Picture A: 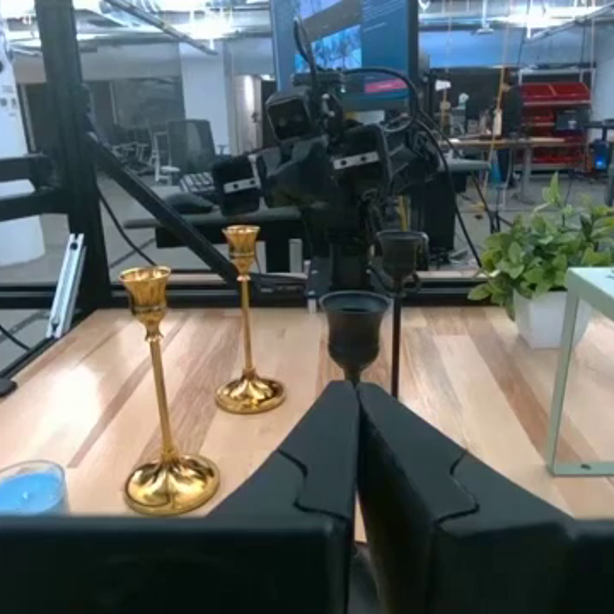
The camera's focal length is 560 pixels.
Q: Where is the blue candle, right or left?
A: left
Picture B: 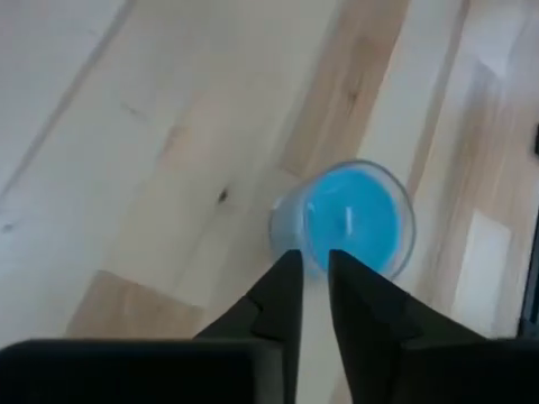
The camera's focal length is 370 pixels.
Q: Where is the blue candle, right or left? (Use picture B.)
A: right
